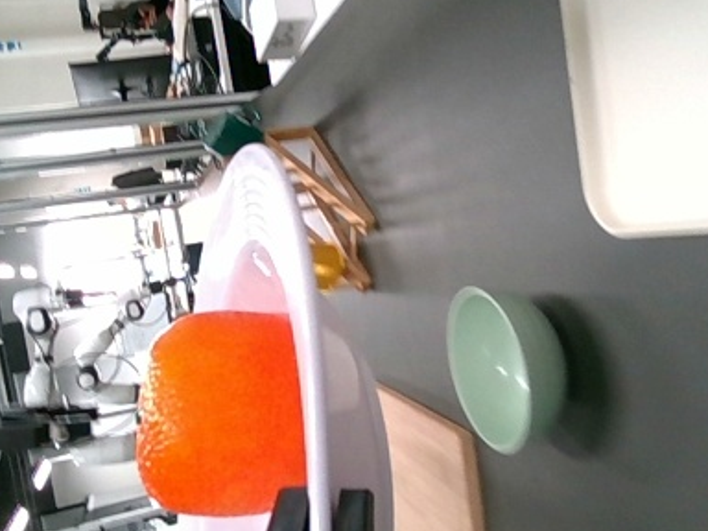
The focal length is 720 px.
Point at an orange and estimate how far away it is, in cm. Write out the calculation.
Location: (218, 443)
Endpoints: (221, 312), (221, 515)
Apparent size = 515 - 312 = 203 px
Physical size: about 6.2 cm
Distance from the camera = focal length * physical size / apparent size = 720 * 6.2 / 203 = 22.0 cm
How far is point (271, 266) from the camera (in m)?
0.249
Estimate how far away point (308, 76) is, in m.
1.106
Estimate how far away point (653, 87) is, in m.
0.422
